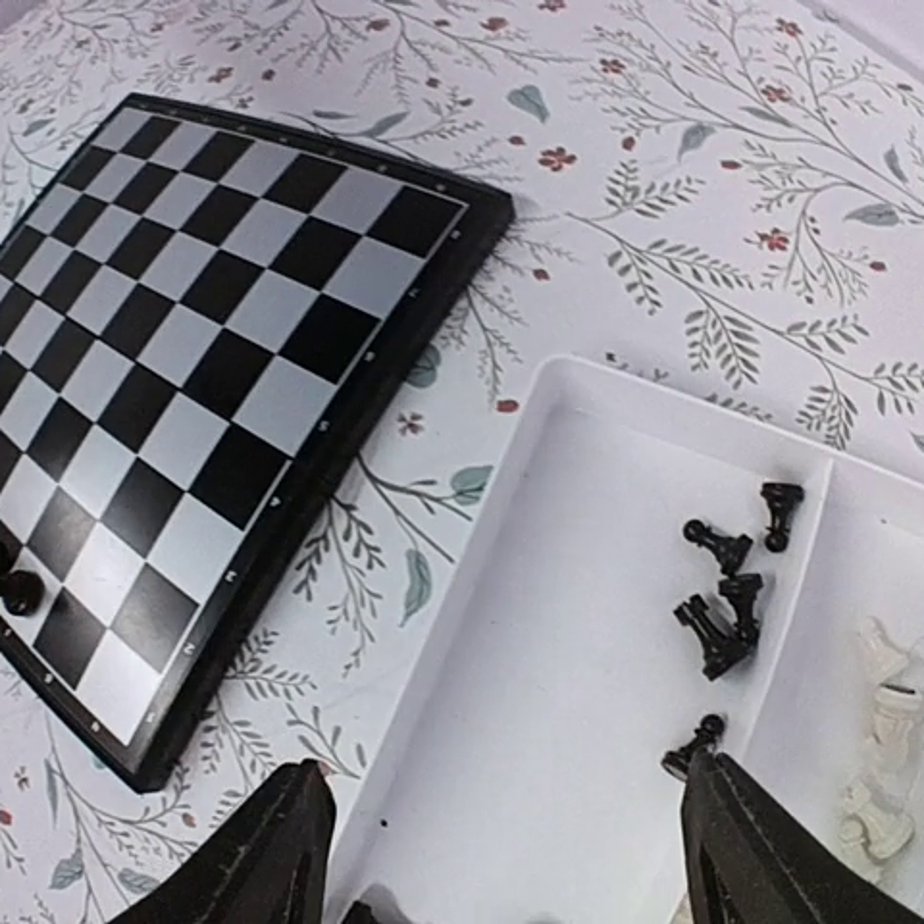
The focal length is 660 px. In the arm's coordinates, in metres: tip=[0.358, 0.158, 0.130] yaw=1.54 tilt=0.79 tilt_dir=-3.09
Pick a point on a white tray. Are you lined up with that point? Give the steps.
White tray: pixel (518, 803)
Where the gripper would land if lowered vertically: (532, 735)
Offset right in the image ≈ -0.005 m
Offset up in the image ≈ -0.024 m
Image right, in the arm's axes = (cos(yaw), sin(yaw)) = (cos(1.54), sin(1.54)) = (0.031, 1.000)
Image up, in the arm's axes = (-sin(yaw), cos(yaw)) = (-1.000, 0.031)
Move = offset right · image right + offset up · image up = -0.005 · (0.031, 1.000) + (-0.024) · (-1.000, 0.031) = (0.024, -0.006) m
Goal = tip + move = (0.358, 0.158) + (0.024, -0.006) = (0.382, 0.152) m
Distance to move = √(0.024² + (-0.006)²) = 0.025 m
Lined up (within 0.02 m)? 0.025 ≥ 0.02, so no
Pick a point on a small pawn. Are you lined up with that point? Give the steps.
Small pawn: pixel (784, 499)
Where the gripper would land if lowered vertically: (532, 735)
Offset right in the image ≈ 0.091 m
Offset up in the image ≈ 0.073 m
Image right, in the arm's axes = (cos(yaw), sin(yaw)) = (cos(1.54), sin(1.54)) = (0.031, 1.000)
Image up, in the arm's axes = (-sin(yaw), cos(yaw)) = (-1.000, 0.031)
Move = offset right · image right + offset up · image up = 0.091 · (0.031, 1.000) + 0.073 · (-1.000, 0.031) = (-0.070, 0.093) m
Goal = tip + move = (0.358, 0.158) + (-0.070, 0.093) = (0.288, 0.251) m
Distance to move = √((-0.070)² + 0.093²) = 0.116 m
Lined up (within 0.02 m)? 0.116 ≥ 0.02, so no
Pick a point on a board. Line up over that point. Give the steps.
Board: pixel (164, 374)
Where the gripper would land if lowered vertically: (532, 735)
Offset right in the image ≈ -0.147 m
Offset up in the image ≈ 0.139 m
Image right, in the arm's axes = (cos(yaw), sin(yaw)) = (cos(1.54), sin(1.54)) = (0.031, 1.000)
Image up, in the arm's axes = (-sin(yaw), cos(yaw)) = (-1.000, 0.031)
Move = offset right · image right + offset up · image up = -0.147 · (0.031, 1.000) + 0.139 · (-1.000, 0.031) = (-0.144, -0.143) m
Goal = tip + move = (0.358, 0.158) + (-0.144, -0.143) = (0.214, 0.015) m
Distance to move = √((-0.144)² + (-0.143)²) = 0.203 m
Lined up before moving (within 0.02 m)? 0.203 ≥ 0.02, so no
